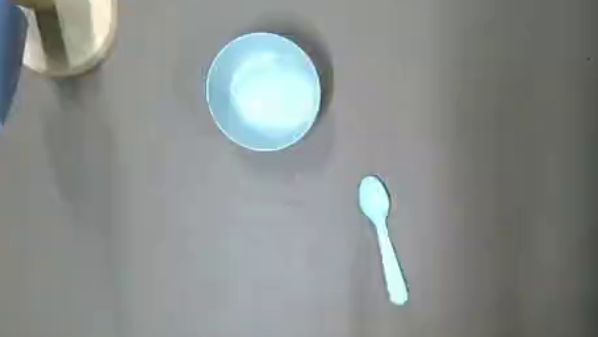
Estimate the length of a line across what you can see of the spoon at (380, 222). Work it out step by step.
Physical size: about 15.8 cm
Endpoints: (366, 176), (406, 300)
Size in the image = sqrt((406 - 366)^2 + (300 - 176)^2) = 130 px
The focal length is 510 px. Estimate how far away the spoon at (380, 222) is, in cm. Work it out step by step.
Depth = focal length * physical size / size in the image = 510 * 15.8 / 130 = 62.0 cm
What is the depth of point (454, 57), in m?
0.563
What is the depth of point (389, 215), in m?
0.603
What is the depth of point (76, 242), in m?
0.619
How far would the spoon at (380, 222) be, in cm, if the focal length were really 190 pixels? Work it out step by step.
Depth = focal length * physical size / size in the image = 190 * 15.8 / 130 = 23.1 cm
